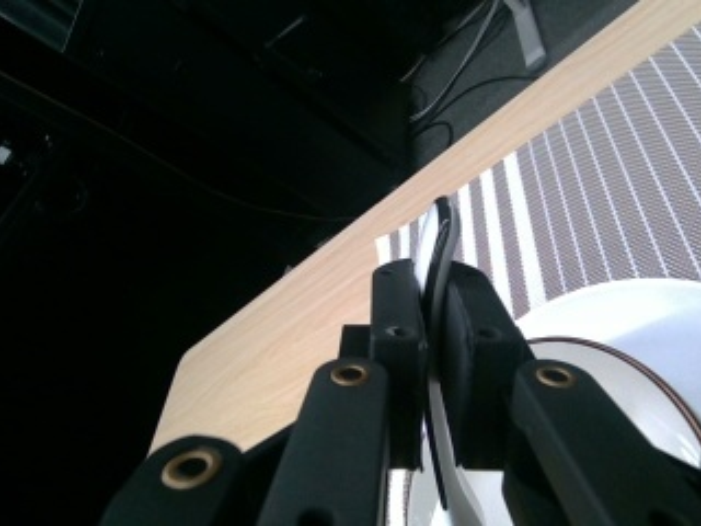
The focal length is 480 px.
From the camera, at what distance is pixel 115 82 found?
4.599 feet

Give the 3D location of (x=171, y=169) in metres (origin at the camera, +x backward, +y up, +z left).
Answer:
(-1.494, 0.287, 0.547)

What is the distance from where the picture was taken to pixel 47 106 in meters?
1.306

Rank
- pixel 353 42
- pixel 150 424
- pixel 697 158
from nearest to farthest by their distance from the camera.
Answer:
pixel 697 158, pixel 150 424, pixel 353 42

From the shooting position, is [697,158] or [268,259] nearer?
[697,158]

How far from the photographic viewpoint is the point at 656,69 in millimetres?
278

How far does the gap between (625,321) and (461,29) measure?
209.7 cm

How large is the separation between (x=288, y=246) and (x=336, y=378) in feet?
5.430

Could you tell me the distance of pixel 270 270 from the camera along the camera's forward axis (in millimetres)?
1767

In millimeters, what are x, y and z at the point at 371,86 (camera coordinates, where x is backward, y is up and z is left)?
(-1751, 650, -78)

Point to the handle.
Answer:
[443,246]

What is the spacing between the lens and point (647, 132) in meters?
0.264

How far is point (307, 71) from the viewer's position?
5.004 feet

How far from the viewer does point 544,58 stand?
56.80 inches

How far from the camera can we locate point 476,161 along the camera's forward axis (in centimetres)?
38.4

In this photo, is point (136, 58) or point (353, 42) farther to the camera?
point (353, 42)

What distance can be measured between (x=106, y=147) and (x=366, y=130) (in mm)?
798

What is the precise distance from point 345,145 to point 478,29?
32.33 inches
